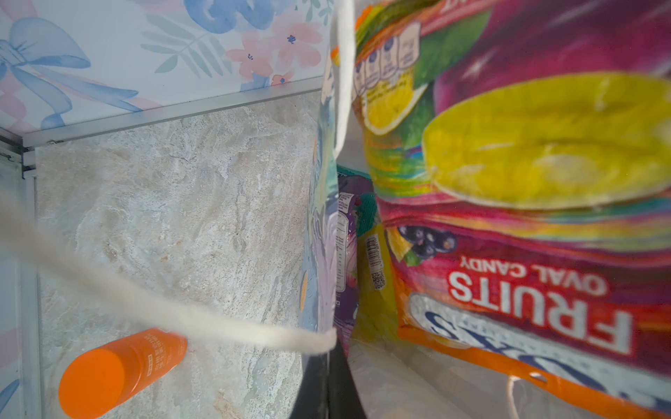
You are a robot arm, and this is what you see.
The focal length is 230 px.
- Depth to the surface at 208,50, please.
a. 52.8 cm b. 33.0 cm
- b. 33.0 cm
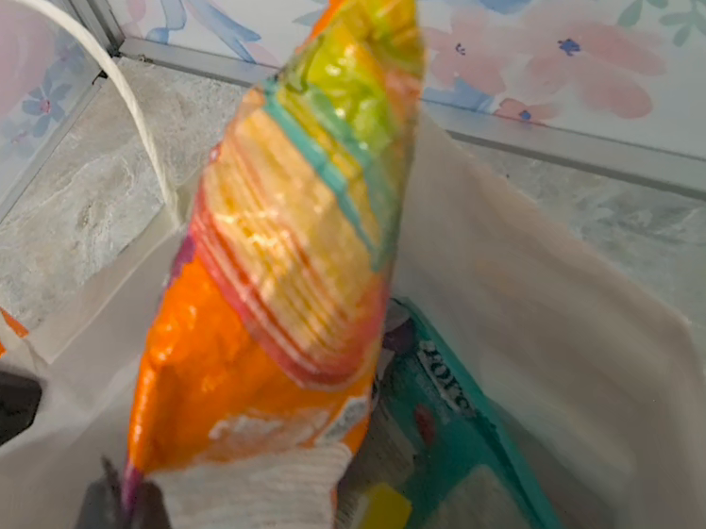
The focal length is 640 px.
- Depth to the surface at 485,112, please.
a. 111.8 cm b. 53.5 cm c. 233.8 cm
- b. 53.5 cm
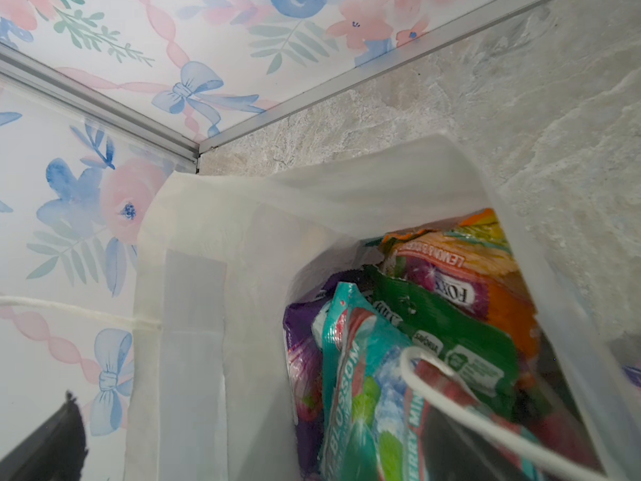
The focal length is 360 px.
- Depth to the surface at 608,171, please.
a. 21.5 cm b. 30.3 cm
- b. 30.3 cm
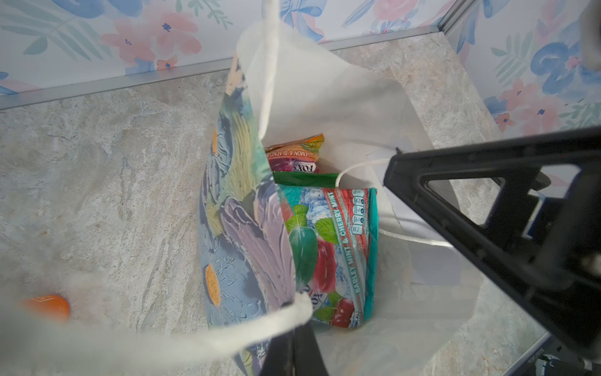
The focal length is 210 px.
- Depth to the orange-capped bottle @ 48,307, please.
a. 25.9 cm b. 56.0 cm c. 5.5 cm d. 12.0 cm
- a. 25.9 cm
